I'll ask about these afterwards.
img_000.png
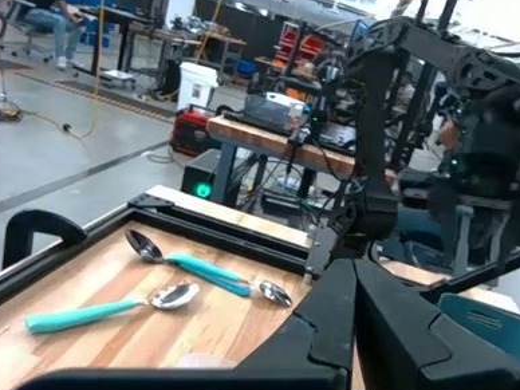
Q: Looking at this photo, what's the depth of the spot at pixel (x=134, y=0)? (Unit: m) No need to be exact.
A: around 5.2 m
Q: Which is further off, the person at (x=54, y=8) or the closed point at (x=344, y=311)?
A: the person
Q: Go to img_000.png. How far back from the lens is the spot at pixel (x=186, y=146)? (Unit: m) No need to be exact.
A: around 3.8 m
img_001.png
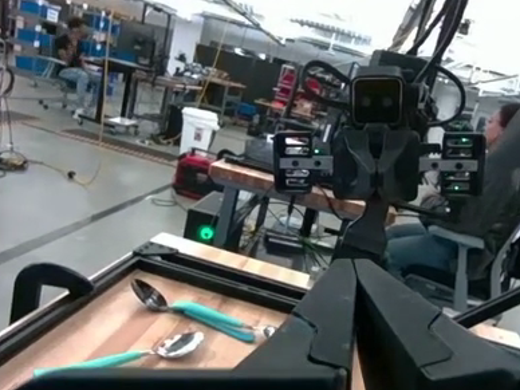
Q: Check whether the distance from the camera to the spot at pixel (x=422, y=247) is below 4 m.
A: yes
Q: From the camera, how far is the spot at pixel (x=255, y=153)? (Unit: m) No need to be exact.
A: around 2.0 m
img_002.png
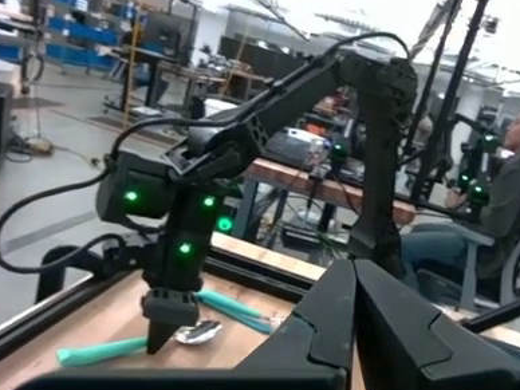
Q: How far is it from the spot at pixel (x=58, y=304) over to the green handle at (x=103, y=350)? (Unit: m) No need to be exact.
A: around 0.1 m
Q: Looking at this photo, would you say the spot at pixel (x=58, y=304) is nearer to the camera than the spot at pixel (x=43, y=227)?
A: yes
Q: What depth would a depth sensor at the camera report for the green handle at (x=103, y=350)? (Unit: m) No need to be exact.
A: around 0.5 m
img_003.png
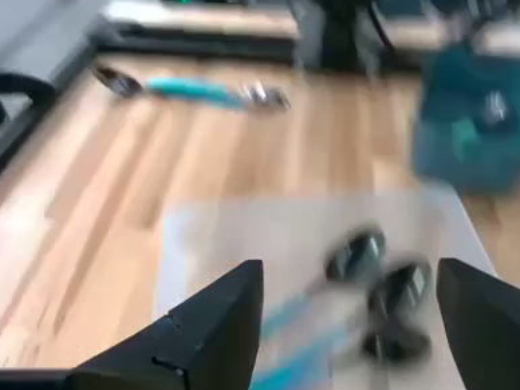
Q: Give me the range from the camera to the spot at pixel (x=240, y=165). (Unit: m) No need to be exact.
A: around 0.5 m
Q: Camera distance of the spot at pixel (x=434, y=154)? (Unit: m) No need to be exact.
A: around 0.4 m
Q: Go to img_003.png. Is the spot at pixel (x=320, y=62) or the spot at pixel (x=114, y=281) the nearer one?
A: the spot at pixel (x=114, y=281)
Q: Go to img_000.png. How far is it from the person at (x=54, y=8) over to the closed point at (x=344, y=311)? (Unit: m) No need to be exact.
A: around 5.8 m
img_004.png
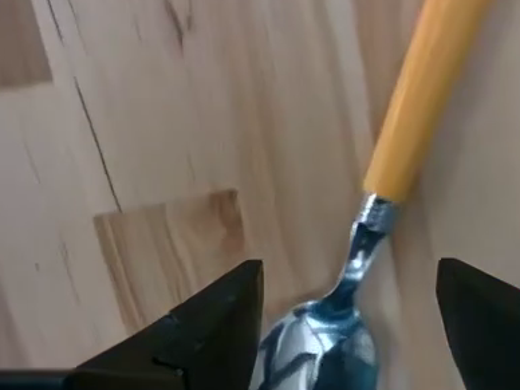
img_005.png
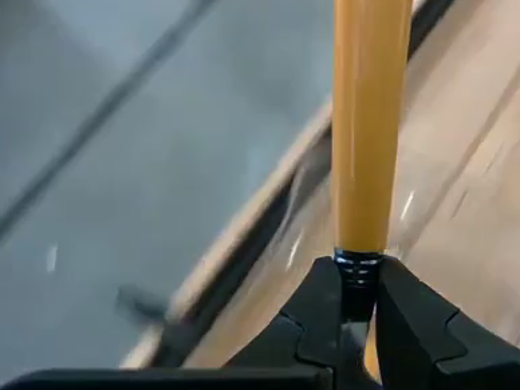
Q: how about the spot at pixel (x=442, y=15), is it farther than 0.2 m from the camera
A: yes
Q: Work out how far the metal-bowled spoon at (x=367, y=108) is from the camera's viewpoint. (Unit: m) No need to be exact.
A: around 0.1 m
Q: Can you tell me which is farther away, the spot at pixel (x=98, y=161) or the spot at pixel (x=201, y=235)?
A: the spot at pixel (x=98, y=161)
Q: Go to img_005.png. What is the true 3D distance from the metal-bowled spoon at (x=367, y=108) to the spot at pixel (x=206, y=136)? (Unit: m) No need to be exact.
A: around 1.6 m
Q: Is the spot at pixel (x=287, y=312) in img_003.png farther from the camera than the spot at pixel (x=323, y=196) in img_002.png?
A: no
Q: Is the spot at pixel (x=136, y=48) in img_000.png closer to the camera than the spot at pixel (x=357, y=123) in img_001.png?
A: no
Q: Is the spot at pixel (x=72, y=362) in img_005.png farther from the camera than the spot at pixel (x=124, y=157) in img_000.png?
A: no
